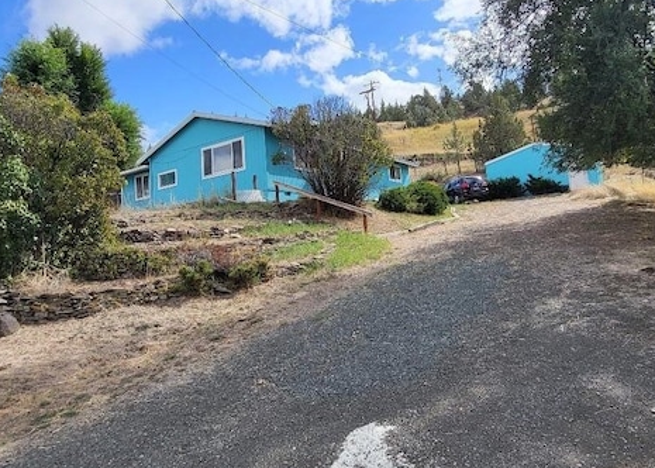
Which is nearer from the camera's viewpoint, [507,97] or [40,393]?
[40,393]

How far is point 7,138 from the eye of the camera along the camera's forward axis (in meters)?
8.34

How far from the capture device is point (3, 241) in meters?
7.82

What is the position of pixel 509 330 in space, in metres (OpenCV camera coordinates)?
(1.81, 0.96, 5.18)

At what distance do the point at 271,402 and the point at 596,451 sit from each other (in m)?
2.30

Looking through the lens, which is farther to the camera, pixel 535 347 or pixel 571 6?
pixel 571 6

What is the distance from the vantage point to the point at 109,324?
7088 millimetres

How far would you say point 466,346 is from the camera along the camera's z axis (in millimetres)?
4916

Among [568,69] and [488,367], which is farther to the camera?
[568,69]

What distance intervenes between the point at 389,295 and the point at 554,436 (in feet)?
12.9

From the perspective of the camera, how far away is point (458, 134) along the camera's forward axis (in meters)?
46.2

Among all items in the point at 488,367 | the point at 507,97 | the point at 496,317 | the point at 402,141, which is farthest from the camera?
the point at 402,141

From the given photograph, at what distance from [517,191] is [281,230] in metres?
18.4

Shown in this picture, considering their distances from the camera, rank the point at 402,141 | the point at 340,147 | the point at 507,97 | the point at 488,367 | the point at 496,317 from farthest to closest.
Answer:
1. the point at 402,141
2. the point at 340,147
3. the point at 507,97
4. the point at 496,317
5. the point at 488,367

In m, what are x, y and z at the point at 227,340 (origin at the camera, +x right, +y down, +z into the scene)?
(-1.18, 1.25, 6.00)

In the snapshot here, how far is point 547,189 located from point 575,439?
2655 cm

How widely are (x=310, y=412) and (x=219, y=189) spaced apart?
15.8 meters

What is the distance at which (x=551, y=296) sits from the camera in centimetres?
617

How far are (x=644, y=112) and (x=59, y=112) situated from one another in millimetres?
10706

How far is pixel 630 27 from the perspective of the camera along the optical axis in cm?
910

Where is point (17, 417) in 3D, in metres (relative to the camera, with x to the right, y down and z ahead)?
(-2.71, 1.60, 4.40)

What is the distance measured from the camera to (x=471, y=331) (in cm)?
530

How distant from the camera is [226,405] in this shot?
4192mm
